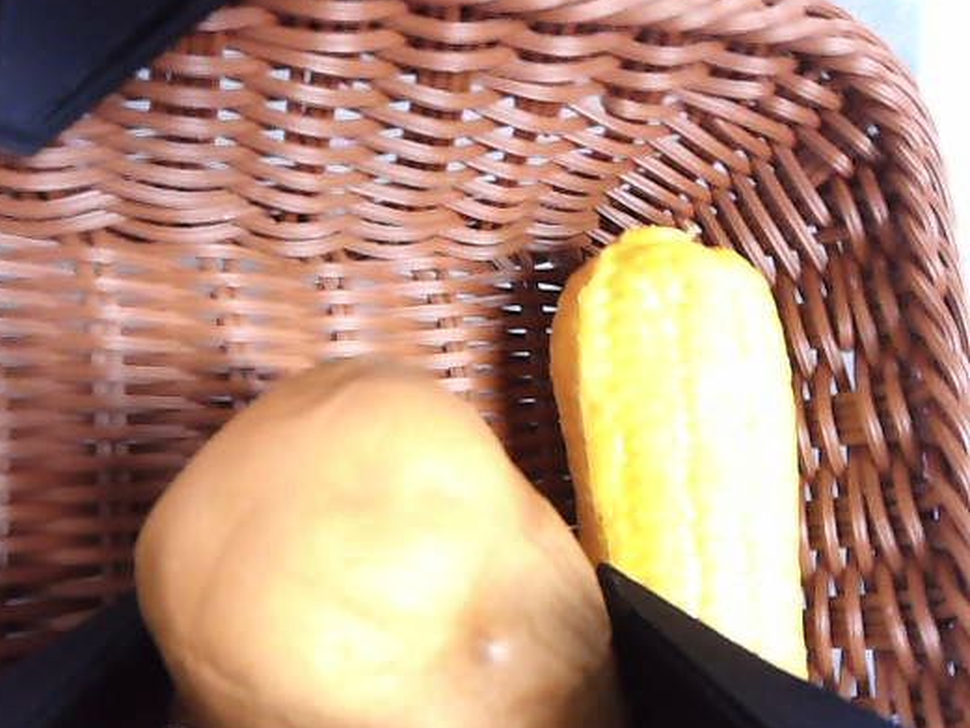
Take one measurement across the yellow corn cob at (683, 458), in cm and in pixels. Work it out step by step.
Physical size ≈ 4.8 cm
Edges: (572, 474), (797, 442)
Apparent size = √((797 - 572)² + (474 - 442)²) = 227 px
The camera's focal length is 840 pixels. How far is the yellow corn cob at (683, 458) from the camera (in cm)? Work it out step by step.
Distance from the camera = focal length × physical size / apparent size = 840 × 4.8 / 227 = 17.8 cm
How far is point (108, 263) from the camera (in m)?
0.168
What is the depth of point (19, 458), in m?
0.155
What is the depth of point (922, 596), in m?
0.187
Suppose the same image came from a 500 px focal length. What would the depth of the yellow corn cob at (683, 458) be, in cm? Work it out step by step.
Distance from the camera = focal length × physical size / apparent size = 500 × 4.8 / 227 = 10.6 cm
